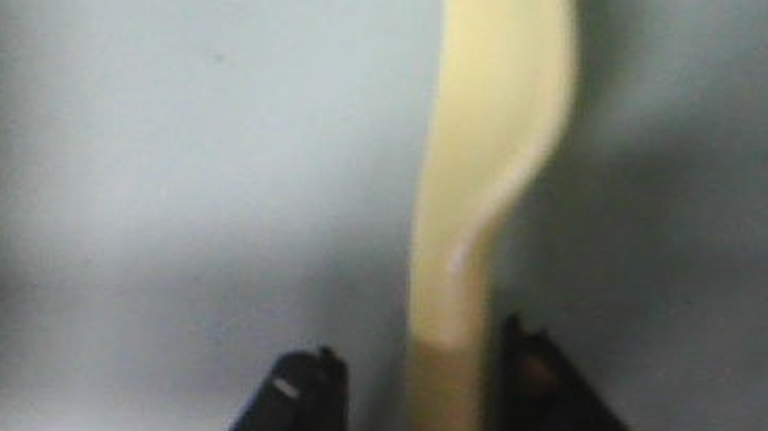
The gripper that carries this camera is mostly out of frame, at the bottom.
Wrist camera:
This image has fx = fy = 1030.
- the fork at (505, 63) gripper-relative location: 1 centimeter to the right, 4 centimeters up and 1 centimeter forward
